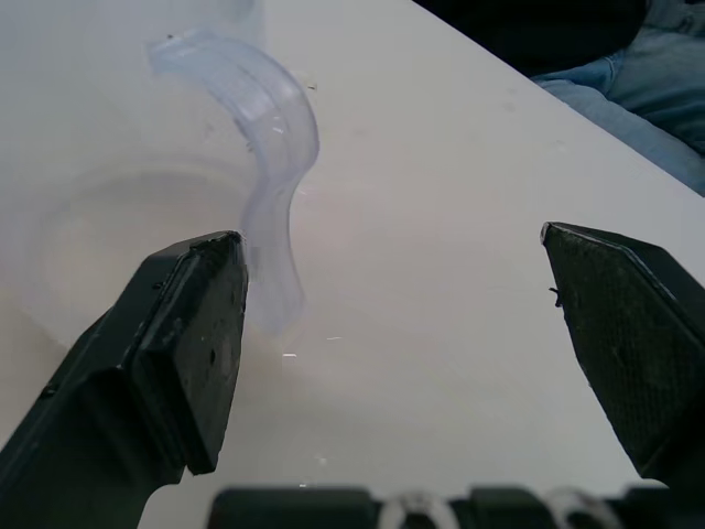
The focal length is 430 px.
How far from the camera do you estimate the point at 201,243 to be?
80 mm

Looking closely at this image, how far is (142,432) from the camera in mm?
61

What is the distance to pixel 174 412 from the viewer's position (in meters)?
0.062

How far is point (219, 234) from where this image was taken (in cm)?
9.3

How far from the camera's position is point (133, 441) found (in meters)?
0.060

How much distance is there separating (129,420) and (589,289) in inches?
3.16

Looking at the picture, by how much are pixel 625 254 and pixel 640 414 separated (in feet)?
0.084

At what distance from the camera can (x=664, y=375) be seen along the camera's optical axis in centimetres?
6.0

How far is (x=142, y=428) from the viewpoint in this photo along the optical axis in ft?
0.198

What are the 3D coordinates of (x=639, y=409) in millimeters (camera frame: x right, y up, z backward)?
(44, -23, -66)

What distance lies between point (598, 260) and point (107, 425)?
3.29 inches

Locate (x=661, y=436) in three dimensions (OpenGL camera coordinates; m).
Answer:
(0.045, -0.025, -0.062)

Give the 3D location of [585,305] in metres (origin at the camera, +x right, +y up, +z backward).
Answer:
(0.044, -0.009, -0.082)

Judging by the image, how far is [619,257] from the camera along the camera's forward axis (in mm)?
73

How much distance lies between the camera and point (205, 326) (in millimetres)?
68

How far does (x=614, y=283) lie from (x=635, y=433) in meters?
0.024

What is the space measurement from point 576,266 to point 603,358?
0.064ft

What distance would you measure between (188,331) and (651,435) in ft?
0.230
